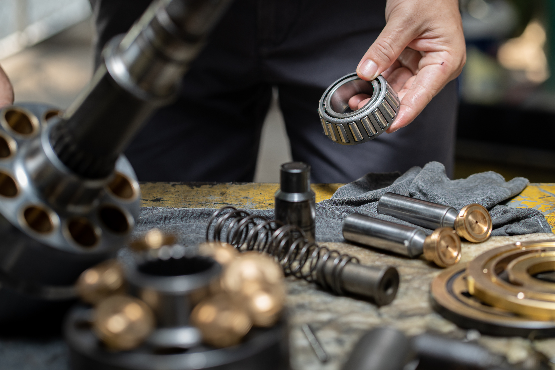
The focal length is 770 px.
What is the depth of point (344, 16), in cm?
80.0
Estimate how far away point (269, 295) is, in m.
0.427
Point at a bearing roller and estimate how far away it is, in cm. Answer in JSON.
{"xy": [361, 117], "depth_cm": 67.4}
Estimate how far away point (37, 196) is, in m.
0.469
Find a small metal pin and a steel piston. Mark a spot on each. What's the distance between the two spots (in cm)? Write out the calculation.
Small metal pin: at (314, 343), depth ≈ 47.5 cm
Steel piston: at (404, 239), depth ≈ 57.4 cm
Gap across the image ≈ 9.2 cm
Depth gap = 57.4 - 47.5 = 9.9 cm
Total distance = √(gap across the image² + depth gap²) = √(9.2² + 9.9²) = 13.5 cm
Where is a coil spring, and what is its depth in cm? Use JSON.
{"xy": [280, 246], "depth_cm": 55.3}
